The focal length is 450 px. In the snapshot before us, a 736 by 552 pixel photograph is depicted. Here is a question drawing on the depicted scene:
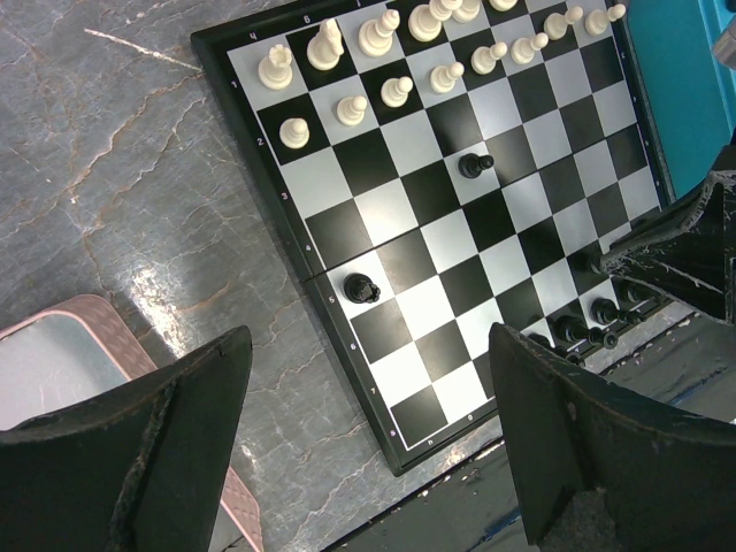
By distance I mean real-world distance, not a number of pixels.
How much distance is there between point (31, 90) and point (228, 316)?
150mm

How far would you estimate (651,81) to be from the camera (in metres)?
0.34

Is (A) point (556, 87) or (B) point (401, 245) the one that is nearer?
(B) point (401, 245)

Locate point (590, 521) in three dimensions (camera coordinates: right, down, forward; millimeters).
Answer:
(39, 44, 80)

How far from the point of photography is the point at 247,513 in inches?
9.76

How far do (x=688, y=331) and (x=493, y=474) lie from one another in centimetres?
21.2

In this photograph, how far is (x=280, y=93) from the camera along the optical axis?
0.24 meters

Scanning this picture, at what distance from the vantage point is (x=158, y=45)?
23.9cm

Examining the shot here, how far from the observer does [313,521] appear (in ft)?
0.95

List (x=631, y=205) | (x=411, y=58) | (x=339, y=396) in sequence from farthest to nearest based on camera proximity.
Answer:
1. (x=631, y=205)
2. (x=339, y=396)
3. (x=411, y=58)

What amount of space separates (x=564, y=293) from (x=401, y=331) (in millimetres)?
124

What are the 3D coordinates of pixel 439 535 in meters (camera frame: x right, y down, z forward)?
(0.046, 0.185, 0.320)

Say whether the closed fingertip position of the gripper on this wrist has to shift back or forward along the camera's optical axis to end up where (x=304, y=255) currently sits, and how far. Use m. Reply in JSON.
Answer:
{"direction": "forward", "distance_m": 0.108}

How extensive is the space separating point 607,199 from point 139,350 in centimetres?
32.0

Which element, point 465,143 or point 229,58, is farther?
point 465,143

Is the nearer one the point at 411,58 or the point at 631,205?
the point at 411,58

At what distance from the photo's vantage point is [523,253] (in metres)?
0.30

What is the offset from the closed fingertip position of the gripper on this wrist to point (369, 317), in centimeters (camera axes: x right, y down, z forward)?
(-0.1, 0.5, 12.3)

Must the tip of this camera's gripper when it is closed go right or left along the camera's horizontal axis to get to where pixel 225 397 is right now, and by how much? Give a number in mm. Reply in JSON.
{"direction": "left", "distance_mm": 38}

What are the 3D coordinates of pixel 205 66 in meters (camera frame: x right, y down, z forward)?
(-0.089, -0.111, 0.234)

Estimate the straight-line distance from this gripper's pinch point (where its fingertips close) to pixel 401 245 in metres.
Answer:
0.13

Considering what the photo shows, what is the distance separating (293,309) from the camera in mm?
274

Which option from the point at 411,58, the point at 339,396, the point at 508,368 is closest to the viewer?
the point at 508,368

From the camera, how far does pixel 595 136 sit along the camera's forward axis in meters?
0.31

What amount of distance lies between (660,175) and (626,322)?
0.376ft

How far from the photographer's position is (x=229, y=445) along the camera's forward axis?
12.5 centimetres

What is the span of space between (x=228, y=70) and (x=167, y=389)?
0.20m
